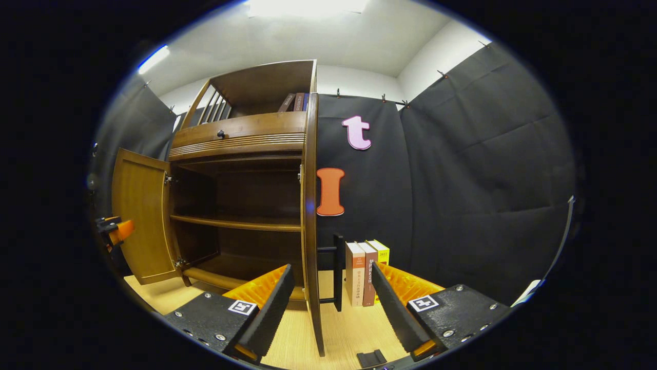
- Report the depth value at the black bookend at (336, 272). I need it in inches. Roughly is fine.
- 8 inches
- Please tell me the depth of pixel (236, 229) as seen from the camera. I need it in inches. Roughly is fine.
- 31 inches
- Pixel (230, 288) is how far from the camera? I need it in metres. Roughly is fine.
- 0.40 metres
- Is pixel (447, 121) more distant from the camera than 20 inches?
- yes
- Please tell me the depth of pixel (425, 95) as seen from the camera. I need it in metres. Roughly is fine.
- 0.87 metres
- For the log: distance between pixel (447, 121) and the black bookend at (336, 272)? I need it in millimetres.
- 1057 millimetres
